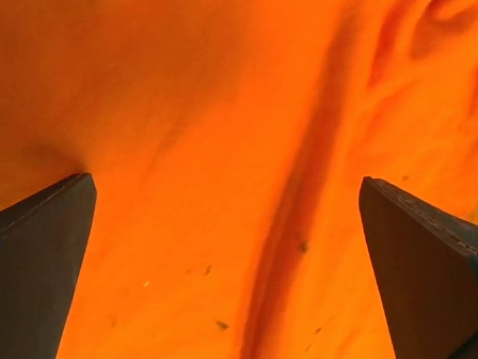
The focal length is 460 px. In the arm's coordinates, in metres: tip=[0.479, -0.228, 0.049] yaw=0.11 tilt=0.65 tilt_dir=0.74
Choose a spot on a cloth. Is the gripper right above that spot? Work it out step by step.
Cloth: pixel (235, 37)
Going straight down, the gripper lands at: (186, 143)
Offset right in the image ~ 0.020 m
Offset up in the image ~ 0.037 m
Image right, in the arm's axes = (cos(yaw), sin(yaw)) = (cos(0.11), sin(0.11)) = (0.994, 0.110)
Image up, in the arm's axes = (-sin(yaw), cos(yaw)) = (-0.110, 0.994)
Move = offset right * image right + offset up * image up = 0.020 * (0.994, 0.110) + 0.037 * (-0.110, 0.994) = (0.016, 0.039) m
Target = tip + move = (0.479, -0.228) + (0.016, 0.039) = (0.495, -0.189) m
Distance to move = sqrt(0.016**2 + 0.039**2) = 0.042 m
Lined up (within 0.02 m)? 0.042 >= 0.02, so no
